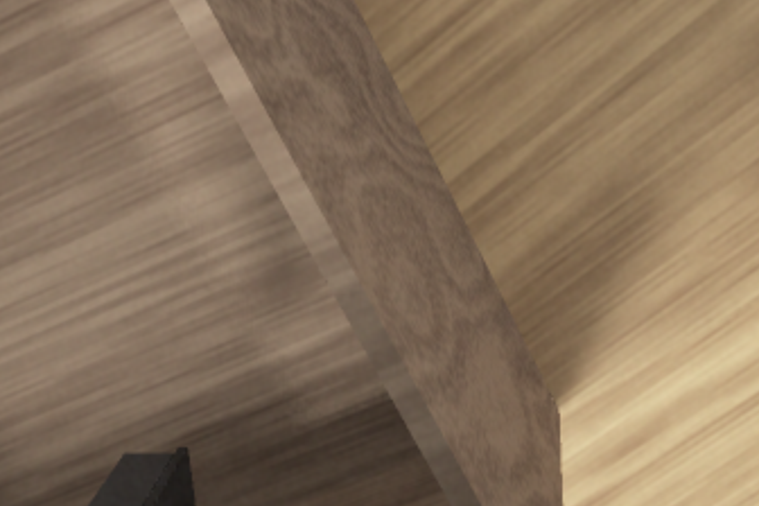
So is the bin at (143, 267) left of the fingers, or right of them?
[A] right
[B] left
[B] left

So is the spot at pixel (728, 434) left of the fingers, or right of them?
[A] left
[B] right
[B] right

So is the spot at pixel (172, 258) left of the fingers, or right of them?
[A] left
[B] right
[A] left

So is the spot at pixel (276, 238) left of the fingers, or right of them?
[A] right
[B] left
[B] left

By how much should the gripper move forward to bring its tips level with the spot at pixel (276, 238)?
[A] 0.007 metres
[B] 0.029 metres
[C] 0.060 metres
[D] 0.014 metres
[B] 0.029 metres

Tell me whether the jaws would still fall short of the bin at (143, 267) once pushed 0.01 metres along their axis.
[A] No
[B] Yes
[B] Yes

